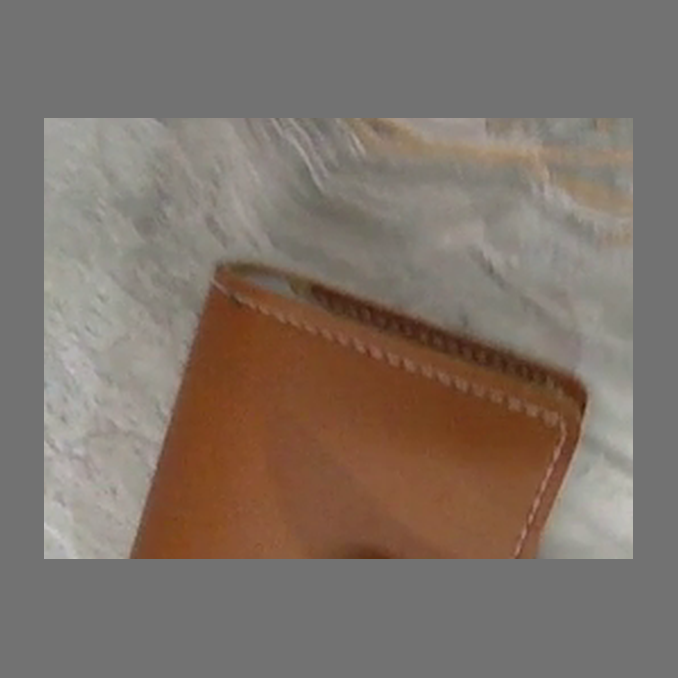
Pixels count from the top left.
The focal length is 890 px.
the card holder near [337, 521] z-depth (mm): 153
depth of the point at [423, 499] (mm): 149
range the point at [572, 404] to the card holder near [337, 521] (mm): 45
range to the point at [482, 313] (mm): 165
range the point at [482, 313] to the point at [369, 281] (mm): 23
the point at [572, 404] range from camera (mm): 145
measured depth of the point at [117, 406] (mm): 197
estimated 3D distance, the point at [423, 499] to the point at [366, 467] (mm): 11
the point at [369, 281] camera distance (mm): 173
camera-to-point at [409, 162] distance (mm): 169
